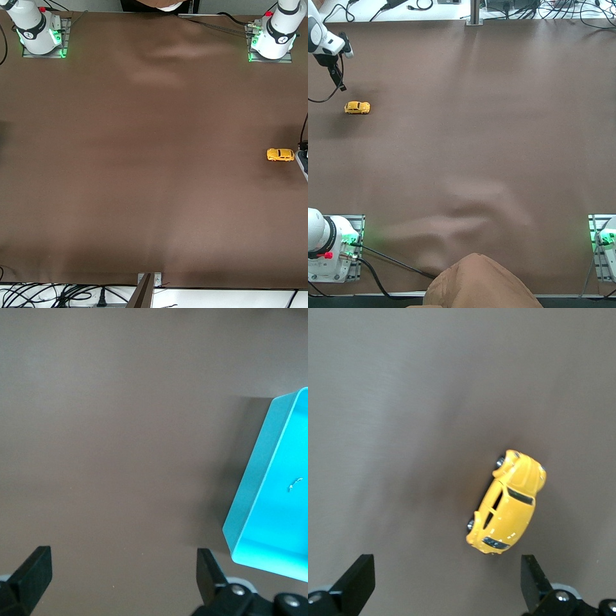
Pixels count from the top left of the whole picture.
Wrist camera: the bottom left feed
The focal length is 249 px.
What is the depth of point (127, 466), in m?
0.524
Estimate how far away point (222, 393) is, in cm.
49.0
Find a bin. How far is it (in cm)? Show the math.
Pixel: (253, 501)
Edge pixels: (284, 395), (284, 575)
Size in the image = 575 − 395 = 180 px
True size ≈ 33.0 cm
Distance from the camera = focal length × true size / size in the image = 249 × 33.0 / 180 = 45.6 cm
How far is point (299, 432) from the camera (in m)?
0.500
